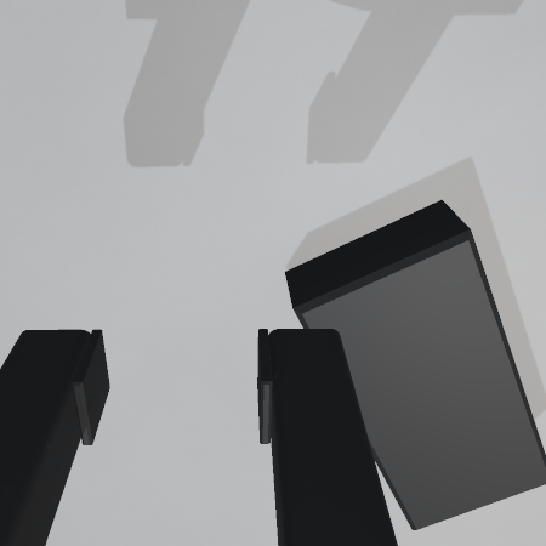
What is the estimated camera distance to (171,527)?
188 millimetres

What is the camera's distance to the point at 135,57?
123 mm

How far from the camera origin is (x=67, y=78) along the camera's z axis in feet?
0.41

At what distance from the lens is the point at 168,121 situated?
0.13m

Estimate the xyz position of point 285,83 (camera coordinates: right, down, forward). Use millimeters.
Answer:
(3, -41, 128)

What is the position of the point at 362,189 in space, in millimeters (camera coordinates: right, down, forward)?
(21, -20, 141)

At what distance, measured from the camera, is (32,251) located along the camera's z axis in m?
0.14

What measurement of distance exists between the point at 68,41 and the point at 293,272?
0.07m

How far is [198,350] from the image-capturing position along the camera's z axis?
0.16m

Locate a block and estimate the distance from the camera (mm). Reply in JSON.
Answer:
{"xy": [427, 364], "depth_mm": 139}

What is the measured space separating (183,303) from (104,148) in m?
0.04

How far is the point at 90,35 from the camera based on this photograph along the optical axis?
12.0 cm

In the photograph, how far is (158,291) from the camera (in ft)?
0.49

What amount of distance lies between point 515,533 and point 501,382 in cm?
9.1

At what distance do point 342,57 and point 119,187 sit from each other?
5.8 cm
